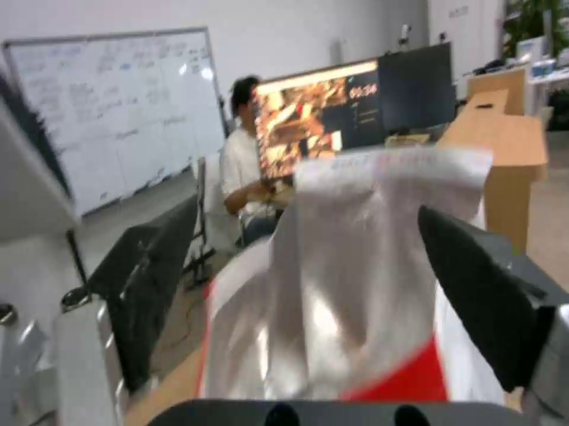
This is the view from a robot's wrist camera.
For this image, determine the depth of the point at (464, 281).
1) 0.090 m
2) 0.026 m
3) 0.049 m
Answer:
1)
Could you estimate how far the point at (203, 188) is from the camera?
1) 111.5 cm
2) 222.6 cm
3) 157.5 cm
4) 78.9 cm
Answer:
2)
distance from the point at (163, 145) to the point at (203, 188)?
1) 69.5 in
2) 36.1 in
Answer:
2)
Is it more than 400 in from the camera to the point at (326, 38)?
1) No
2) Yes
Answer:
1)
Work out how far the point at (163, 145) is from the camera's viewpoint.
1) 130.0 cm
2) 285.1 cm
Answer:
2)
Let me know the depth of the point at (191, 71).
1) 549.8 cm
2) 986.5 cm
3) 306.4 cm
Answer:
3)
